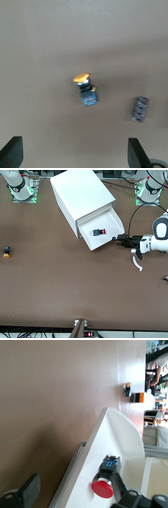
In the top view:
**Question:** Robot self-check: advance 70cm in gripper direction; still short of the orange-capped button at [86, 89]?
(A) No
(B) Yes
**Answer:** (A) No

